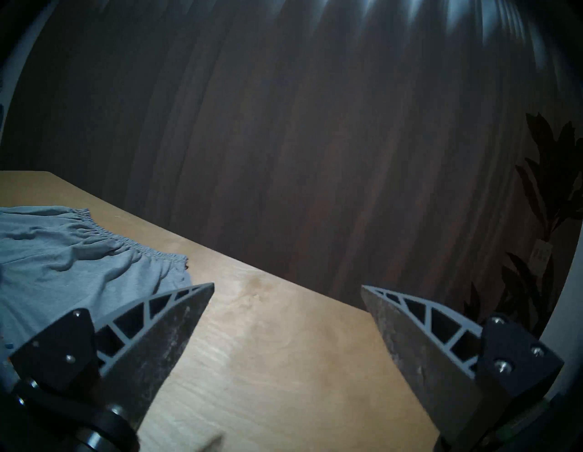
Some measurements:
<question>By how much does the camera's distance to the spot at (383, 219) exceed its distance to the spot at (152, 381)? Use cm. Format: JSON</question>
<answer>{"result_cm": 90.4}</answer>
<question>In this image, is the spot at (197, 234) over 180 cm away from the camera? Format: JSON</question>
<answer>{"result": false}</answer>
<question>Which is closer to the camera if you compare the spot at (235, 114) and the spot at (252, 303)? Format: JSON</question>
<answer>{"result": "spot at (252, 303)"}</answer>
<question>What's the camera's distance to the spot at (468, 174)? Use cm. Format: JSON</question>
<answer>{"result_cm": 85.4}</answer>
<question>Taking depth into account, what's the distance between the spot at (235, 114) and the spot at (197, 234)? Use cm. Format: JSON</question>
<answer>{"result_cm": 66.8}</answer>
<question>What's the range from the camera to the spot at (358, 290)? Use cm. Format: JSON</question>
<answer>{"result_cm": 103.4}</answer>
<question>How far do you reckon the spot at (468, 174) is from the spot at (252, 303)? Use cm. Format: JSON</question>
<answer>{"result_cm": 103.7}</answer>
